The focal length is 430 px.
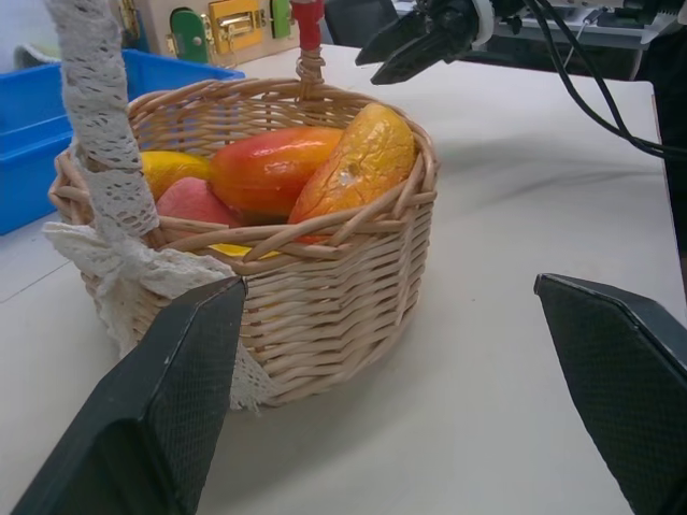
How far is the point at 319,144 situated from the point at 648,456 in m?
0.208

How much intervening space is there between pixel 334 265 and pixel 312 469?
3.71 inches

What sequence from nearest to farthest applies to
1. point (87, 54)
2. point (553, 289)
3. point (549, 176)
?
point (553, 289)
point (87, 54)
point (549, 176)

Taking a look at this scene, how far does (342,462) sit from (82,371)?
151mm

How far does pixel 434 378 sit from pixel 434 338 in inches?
1.10

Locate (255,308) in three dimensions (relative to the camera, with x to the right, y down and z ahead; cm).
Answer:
(-3.5, 2.0, 16.7)

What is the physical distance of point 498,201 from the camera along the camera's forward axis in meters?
0.366

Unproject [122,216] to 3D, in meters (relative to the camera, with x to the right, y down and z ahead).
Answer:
(-0.075, -0.014, 0.144)

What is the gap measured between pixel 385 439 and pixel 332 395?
3.4 centimetres

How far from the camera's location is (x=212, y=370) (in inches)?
3.05

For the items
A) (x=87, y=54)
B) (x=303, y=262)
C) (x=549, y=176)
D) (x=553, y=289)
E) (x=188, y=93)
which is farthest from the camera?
(x=549, y=176)

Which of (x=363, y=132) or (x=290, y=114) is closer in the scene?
(x=363, y=132)

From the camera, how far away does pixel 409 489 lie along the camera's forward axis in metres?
0.182

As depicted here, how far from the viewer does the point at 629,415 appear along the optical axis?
6.9cm

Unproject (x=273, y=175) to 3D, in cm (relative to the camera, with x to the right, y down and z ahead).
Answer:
(-3.8, -4.5, 23.4)

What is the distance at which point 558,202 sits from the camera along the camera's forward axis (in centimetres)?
36.7

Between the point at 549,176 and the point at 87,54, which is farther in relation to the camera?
the point at 549,176

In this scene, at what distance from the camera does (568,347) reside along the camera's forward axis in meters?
0.089

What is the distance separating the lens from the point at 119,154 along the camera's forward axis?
136 mm

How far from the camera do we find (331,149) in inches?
9.20

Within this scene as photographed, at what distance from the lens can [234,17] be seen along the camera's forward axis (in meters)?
0.680

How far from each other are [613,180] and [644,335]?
400mm

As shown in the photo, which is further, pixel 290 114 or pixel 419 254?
pixel 290 114
